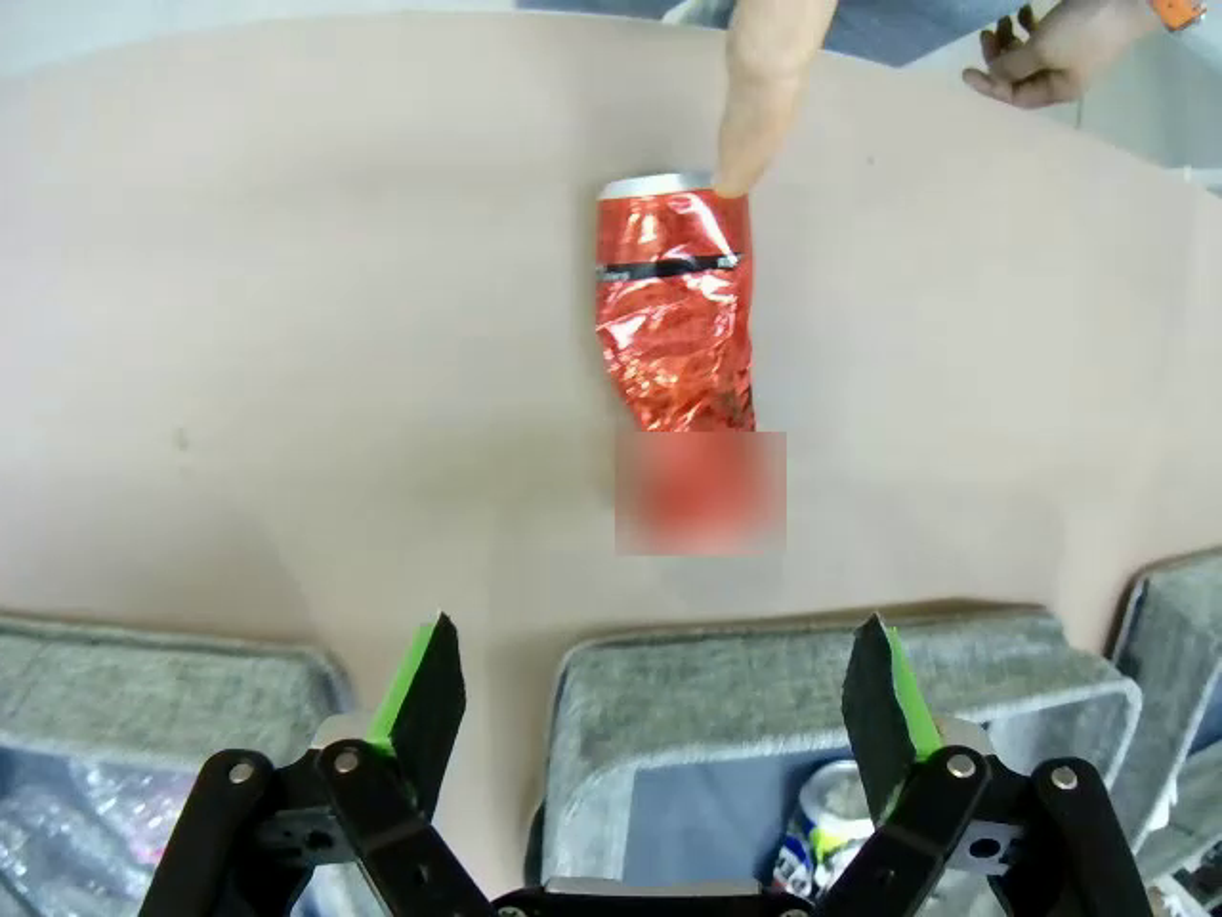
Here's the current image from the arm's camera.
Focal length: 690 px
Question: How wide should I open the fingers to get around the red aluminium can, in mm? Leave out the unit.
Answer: 52

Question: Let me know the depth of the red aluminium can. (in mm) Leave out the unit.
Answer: 224

